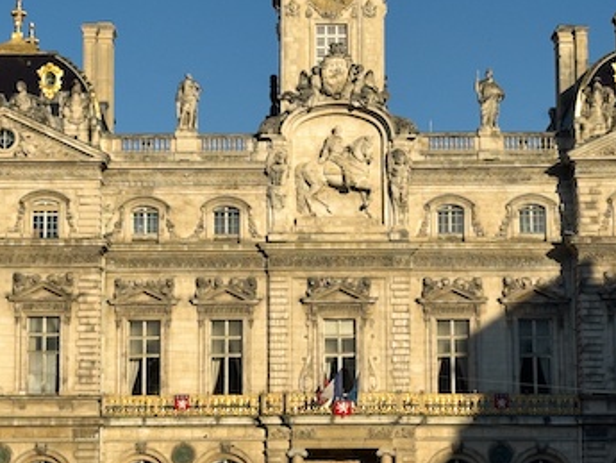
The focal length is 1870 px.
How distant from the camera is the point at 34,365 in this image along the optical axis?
64322 millimetres

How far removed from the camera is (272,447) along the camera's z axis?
63.9m

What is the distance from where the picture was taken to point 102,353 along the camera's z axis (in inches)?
2534

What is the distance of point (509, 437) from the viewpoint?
64.2 metres

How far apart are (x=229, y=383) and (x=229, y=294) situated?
3.10 m

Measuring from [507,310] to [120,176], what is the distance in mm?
14338

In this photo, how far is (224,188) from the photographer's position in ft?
215

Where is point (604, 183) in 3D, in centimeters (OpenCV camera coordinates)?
(1027, -167, 6495)

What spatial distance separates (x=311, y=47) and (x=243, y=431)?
556 inches

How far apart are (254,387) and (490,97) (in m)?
13.4

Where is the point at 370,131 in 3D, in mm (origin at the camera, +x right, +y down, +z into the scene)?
(2197, -3516, 65782)

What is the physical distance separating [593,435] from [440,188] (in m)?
10.0

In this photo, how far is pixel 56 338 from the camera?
64268 mm

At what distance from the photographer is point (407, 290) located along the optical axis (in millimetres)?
64929

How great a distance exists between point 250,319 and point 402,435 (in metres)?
6.59

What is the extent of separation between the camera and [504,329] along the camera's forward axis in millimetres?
65288

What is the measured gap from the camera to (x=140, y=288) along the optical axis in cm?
6487

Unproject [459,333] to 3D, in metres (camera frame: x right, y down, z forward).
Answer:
(5.29, 3.54, 65.20)
